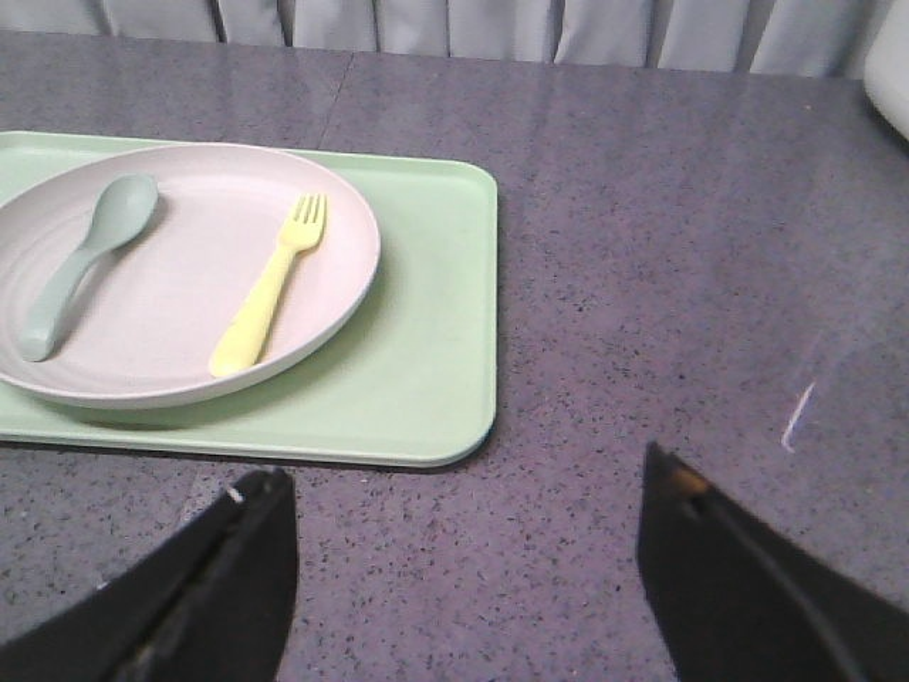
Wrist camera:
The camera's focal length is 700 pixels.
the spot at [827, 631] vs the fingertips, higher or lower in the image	lower
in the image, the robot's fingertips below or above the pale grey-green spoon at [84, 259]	below
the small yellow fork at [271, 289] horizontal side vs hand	left
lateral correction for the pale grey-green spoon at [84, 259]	left
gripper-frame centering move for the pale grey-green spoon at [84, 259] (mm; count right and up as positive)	-210, -34
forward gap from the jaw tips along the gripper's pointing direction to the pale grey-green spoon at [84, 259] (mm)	284
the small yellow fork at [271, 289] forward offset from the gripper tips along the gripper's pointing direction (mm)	280
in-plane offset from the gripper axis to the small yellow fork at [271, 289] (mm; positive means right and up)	-106, -49
